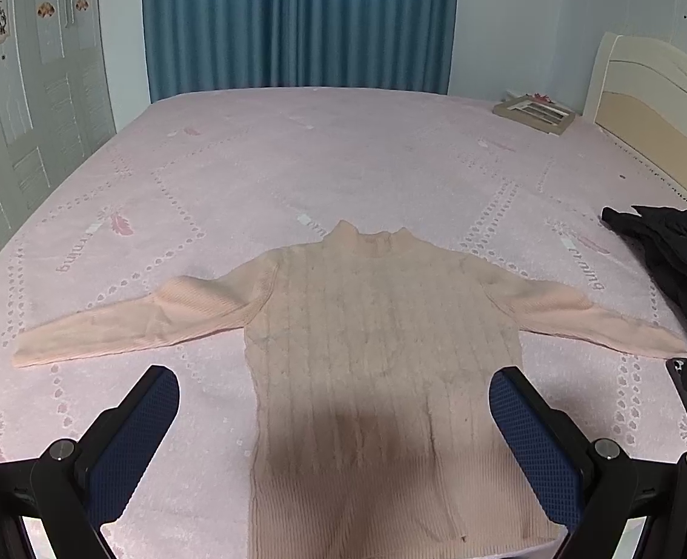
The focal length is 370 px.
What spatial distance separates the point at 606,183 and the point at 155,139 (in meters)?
1.50

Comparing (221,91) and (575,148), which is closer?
(575,148)

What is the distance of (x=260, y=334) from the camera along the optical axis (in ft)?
1.61

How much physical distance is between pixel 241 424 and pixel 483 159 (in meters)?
0.95

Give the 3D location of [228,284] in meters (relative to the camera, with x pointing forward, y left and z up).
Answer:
(0.563, 0.181, -0.008)

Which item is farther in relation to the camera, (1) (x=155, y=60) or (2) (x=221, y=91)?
(1) (x=155, y=60)

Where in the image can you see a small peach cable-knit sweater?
[377, 356]

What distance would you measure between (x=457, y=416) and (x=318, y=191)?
1.840 feet

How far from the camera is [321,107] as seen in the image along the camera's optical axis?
129.0cm

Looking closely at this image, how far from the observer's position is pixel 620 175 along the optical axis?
1.05 meters

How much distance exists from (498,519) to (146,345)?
1.597ft

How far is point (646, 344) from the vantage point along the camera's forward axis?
1.571 ft

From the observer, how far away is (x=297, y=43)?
1.82 metres

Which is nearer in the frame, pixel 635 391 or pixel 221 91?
pixel 635 391

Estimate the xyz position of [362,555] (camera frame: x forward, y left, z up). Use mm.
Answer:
(277, -19, -259)

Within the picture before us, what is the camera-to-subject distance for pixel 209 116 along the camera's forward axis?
1.20 m

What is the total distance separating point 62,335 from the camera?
0.45 metres

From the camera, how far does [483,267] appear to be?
2.026 feet
